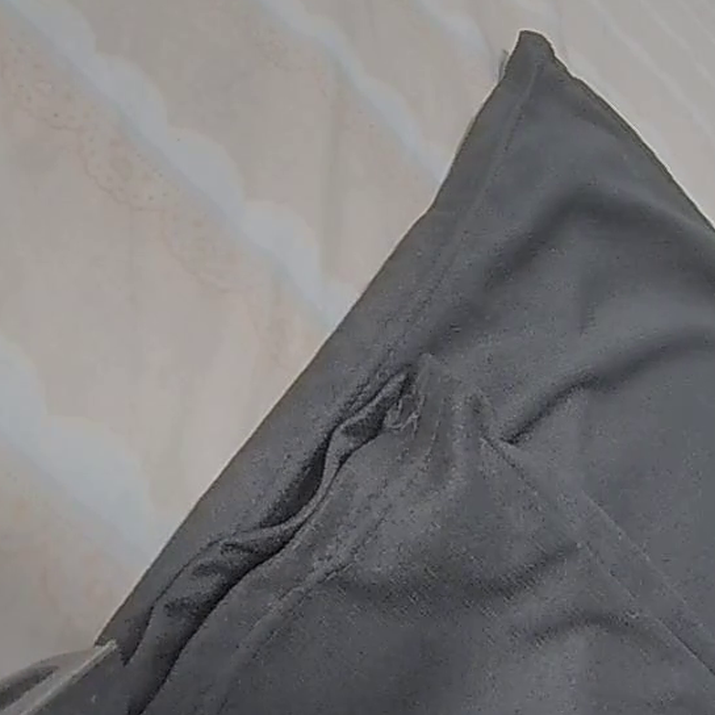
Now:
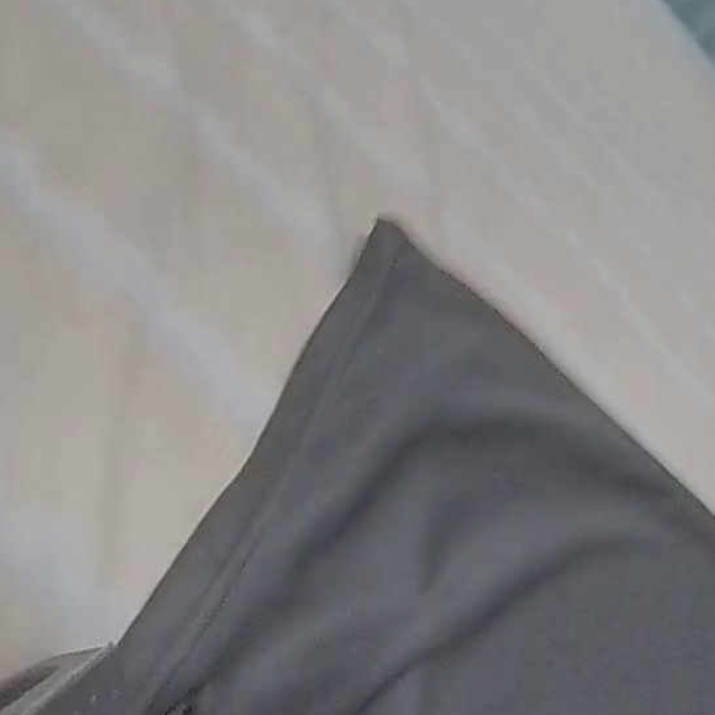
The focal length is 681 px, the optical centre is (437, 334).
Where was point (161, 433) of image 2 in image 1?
[364, 165]
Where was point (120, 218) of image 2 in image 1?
[314, 0]
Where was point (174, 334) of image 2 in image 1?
[368, 93]
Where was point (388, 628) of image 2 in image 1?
[555, 353]
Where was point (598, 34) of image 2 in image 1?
out of view
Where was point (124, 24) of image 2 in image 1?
out of view
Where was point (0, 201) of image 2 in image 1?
out of view
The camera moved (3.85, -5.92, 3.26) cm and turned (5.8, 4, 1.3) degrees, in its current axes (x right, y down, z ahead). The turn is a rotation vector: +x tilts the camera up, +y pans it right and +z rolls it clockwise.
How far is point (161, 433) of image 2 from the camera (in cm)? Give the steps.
Match in image 1: (364, 165)
Lens distortion: too large to triangulate
Estimated depth ~ 18.3 cm
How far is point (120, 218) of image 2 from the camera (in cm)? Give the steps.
Match in image 1: (314, 0)
Lens distortion: too large to triangulate
Estimated depth ~ 20.6 cm
